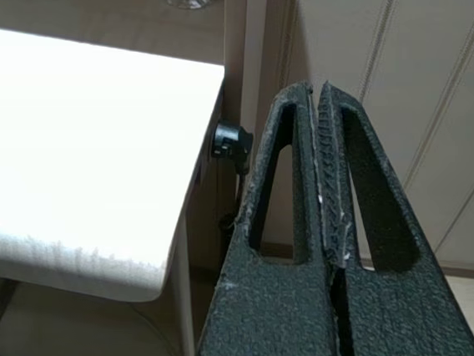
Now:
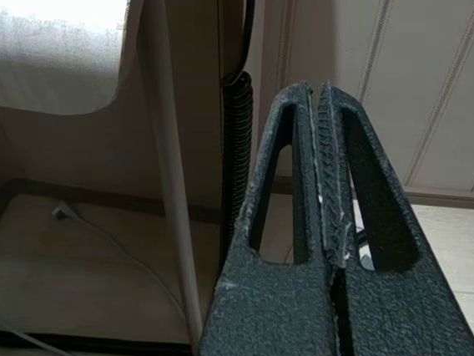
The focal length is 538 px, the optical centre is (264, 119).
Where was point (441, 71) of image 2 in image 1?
[401, 172]
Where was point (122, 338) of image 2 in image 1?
out of view
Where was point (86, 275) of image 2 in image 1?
[97, 327]
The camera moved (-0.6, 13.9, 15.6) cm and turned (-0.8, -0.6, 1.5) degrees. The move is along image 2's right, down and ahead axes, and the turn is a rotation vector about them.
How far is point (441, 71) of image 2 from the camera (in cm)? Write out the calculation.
Match in image 1: (401, 172)
Lens distortion: small
Without the rotation = (401, 172) rotated by (0.8, 0.6, -1.5) degrees = (408, 161)
Disparity in y = 161 - 71 = 90 px
Pixels from centre = 161 - 119 = 42 px
Depth = (focal length * move down - pixels from centre * move ahead) / disparity = (538 * 13.9 - 42 * 15.6) / 90 = (7478.2 - 655.2) / 90 = 6823 / 90 = 75.8 cm
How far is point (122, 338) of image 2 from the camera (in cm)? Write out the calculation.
Match in image 1: out of view, so can't triangulate
Estimated depth: about 82.8 cm
